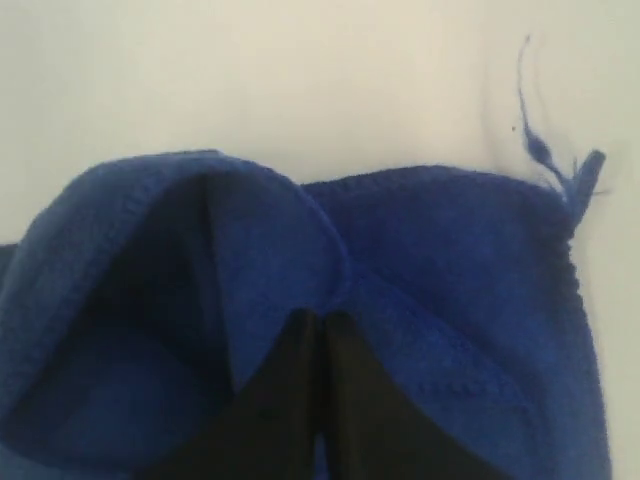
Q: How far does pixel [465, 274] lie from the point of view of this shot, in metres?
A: about 0.149 metres
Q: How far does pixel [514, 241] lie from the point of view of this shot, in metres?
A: about 0.145 metres
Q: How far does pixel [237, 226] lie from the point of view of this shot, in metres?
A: about 0.156 metres
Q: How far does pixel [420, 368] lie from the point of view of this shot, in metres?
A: about 0.147 metres
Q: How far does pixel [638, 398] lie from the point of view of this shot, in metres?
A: about 0.139 metres
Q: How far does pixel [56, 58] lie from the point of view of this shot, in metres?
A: about 0.188 metres
